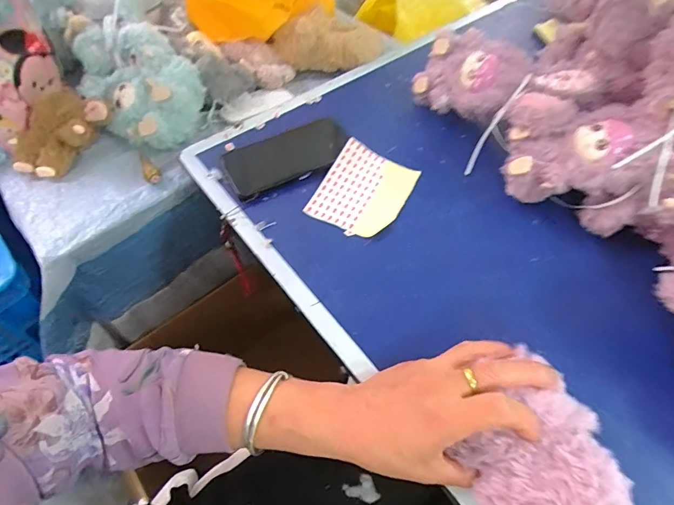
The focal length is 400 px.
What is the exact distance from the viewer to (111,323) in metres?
0.59

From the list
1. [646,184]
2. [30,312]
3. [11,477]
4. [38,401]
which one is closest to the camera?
[11,477]

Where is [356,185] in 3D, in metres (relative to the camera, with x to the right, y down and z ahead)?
(0.024, -0.083, 0.490)

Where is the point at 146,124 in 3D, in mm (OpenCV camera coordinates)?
(-251, -170, 525)

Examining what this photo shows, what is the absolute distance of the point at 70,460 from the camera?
0.924 feet

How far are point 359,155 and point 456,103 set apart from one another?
14.4cm

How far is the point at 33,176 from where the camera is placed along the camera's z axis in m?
0.51

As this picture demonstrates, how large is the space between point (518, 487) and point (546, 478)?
0.063 feet

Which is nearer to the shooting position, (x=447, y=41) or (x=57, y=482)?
(x=57, y=482)

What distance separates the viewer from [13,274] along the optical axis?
449 millimetres

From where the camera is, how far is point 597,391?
348 mm

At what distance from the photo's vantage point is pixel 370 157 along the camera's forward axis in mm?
508

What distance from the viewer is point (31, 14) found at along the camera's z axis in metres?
0.50

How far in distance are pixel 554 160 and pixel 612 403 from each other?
24.7 cm

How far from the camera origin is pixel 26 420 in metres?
0.26

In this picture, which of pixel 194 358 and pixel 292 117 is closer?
pixel 194 358

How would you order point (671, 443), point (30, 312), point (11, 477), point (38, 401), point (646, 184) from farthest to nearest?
point (30, 312) > point (646, 184) > point (671, 443) > point (38, 401) > point (11, 477)

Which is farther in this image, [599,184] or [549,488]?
[599,184]

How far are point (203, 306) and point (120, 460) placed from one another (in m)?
0.40

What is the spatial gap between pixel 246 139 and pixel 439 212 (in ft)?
0.90

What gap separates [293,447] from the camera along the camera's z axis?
0.31 meters

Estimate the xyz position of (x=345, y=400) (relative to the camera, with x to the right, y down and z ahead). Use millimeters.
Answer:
(7, 117, 314)

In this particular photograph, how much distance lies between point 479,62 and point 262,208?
322 mm
